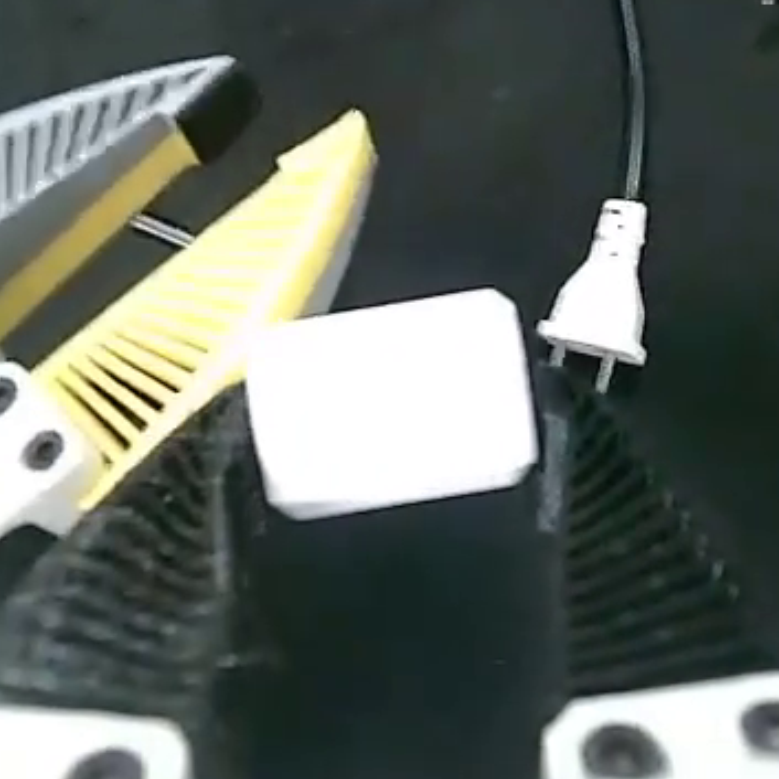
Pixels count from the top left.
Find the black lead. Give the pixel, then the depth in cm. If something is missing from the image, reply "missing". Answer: column 603, row 287, 24cm
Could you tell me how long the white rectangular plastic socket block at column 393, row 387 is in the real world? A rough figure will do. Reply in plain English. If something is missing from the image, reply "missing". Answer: The span of the white rectangular plastic socket block at column 393, row 387 along its longest direction is 3cm.
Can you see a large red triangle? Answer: no
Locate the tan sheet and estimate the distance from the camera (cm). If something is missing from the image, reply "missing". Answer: missing
